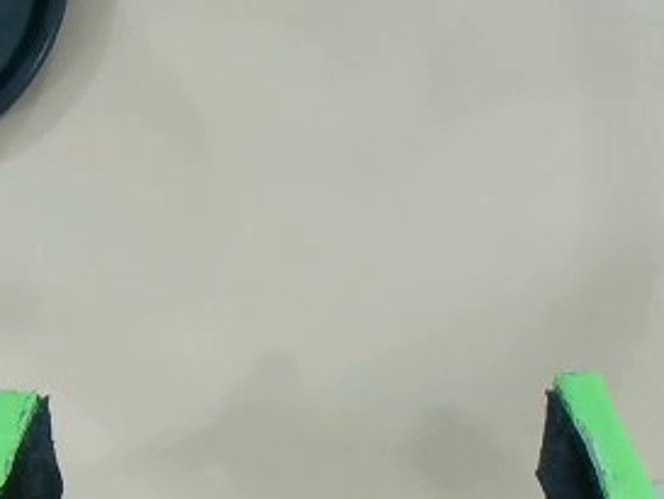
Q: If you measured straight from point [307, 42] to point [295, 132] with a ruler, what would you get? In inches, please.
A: 1.1
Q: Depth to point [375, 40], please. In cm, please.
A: 27.0
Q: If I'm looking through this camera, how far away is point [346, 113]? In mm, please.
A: 268
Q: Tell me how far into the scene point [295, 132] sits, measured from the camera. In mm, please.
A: 267
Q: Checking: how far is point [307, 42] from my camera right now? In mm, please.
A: 269
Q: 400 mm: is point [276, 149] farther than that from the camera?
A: Nope.
